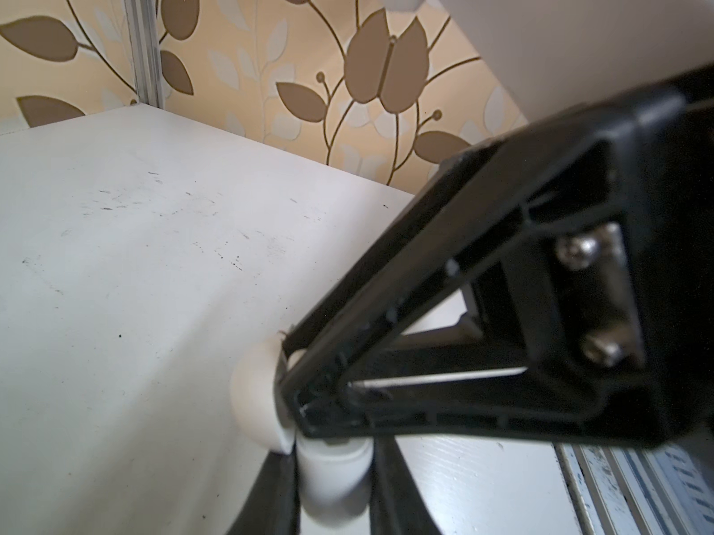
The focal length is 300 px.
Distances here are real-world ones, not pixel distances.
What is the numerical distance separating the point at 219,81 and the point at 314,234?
0.45 metres

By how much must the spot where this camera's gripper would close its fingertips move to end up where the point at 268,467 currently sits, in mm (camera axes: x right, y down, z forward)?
(-14, -5, -23)

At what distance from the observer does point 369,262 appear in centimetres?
8.7

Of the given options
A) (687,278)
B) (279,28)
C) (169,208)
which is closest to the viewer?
(687,278)

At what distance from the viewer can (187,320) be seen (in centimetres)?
24.6

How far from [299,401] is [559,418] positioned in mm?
56

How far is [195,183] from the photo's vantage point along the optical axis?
40.8 centimetres

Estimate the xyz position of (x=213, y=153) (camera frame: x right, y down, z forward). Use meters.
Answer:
(-0.247, -0.181, 0.490)

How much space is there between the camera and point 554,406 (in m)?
0.07

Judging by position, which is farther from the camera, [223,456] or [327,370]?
[223,456]

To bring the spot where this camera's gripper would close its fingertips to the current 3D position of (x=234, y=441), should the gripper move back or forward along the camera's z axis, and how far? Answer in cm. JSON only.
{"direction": "forward", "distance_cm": 9.8}

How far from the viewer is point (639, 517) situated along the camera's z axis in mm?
235

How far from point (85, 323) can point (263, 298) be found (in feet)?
0.46

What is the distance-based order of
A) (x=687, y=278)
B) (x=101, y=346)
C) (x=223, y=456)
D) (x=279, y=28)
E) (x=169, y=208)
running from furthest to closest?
(x=279, y=28) → (x=169, y=208) → (x=101, y=346) → (x=223, y=456) → (x=687, y=278)

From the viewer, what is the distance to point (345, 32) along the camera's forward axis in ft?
1.74

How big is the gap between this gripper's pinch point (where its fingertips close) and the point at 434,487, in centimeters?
15.9

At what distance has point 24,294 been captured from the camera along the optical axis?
22.0cm

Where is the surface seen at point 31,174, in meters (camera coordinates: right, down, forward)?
(-0.389, -0.105, 0.328)

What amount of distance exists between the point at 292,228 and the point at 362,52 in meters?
0.36

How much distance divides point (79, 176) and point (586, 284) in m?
0.50

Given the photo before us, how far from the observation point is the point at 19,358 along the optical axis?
188 mm

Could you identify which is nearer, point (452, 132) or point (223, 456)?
point (223, 456)

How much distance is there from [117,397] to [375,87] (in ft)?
1.91

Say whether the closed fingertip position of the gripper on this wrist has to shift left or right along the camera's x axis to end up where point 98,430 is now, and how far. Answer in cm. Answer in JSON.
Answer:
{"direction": "left", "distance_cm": 15.3}

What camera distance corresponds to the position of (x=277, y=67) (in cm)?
57.2

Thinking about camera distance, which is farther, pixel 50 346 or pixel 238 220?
pixel 238 220

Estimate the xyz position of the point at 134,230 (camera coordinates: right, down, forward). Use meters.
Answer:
(-0.244, -0.038, 0.307)
